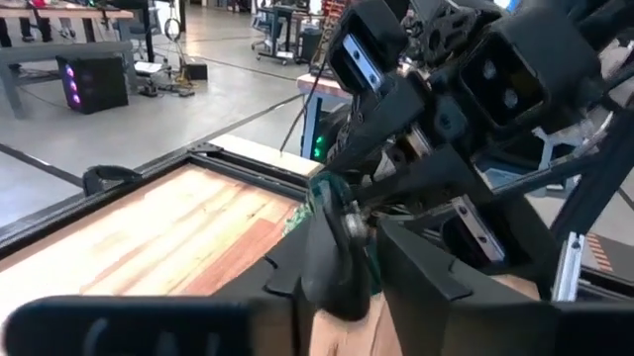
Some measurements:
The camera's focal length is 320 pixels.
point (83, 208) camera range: 55.0 cm
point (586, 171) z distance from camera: 45.8 cm
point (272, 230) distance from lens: 59.2 cm
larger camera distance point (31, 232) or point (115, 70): point (115, 70)
